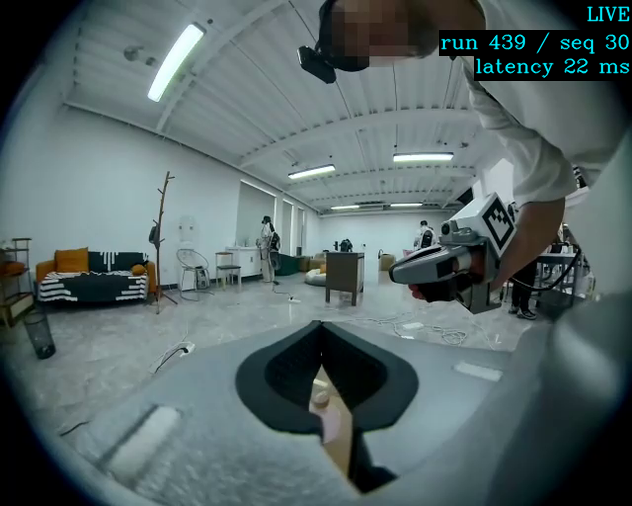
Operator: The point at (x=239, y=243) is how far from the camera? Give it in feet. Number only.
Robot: 11.5
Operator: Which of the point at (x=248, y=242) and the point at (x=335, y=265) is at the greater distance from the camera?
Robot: point at (x=248, y=242)
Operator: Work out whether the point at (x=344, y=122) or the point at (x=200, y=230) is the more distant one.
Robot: point at (x=200, y=230)
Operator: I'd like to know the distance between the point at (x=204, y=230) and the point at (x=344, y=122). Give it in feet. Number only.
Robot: 10.8
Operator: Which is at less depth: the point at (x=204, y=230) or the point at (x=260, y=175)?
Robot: point at (x=204, y=230)
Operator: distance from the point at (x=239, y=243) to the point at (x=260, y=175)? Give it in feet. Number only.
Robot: 6.4
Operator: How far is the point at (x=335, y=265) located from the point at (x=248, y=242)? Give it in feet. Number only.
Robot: 8.7
